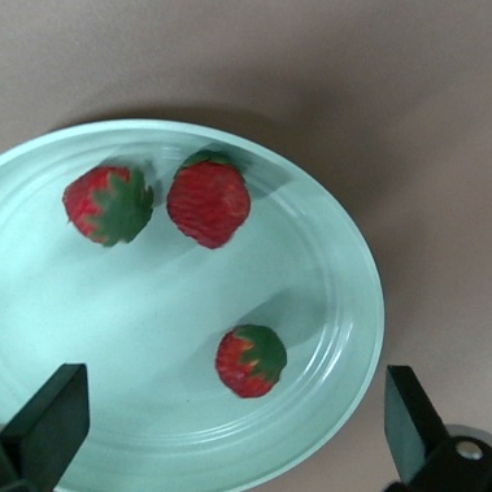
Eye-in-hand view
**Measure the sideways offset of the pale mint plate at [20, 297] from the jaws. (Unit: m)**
left by 0.10 m

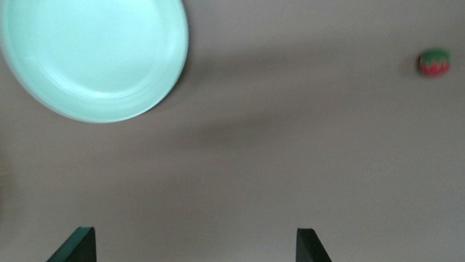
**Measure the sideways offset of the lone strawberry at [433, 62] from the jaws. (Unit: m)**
right by 0.25 m

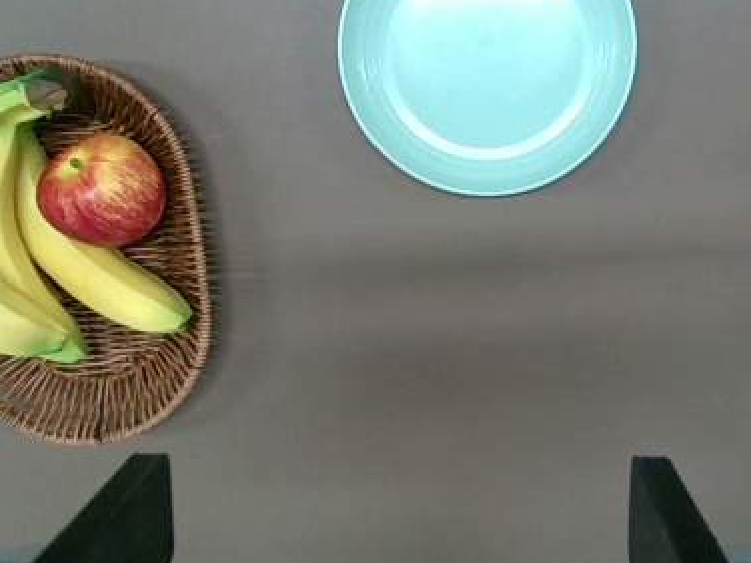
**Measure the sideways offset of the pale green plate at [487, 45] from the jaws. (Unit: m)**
right by 0.03 m

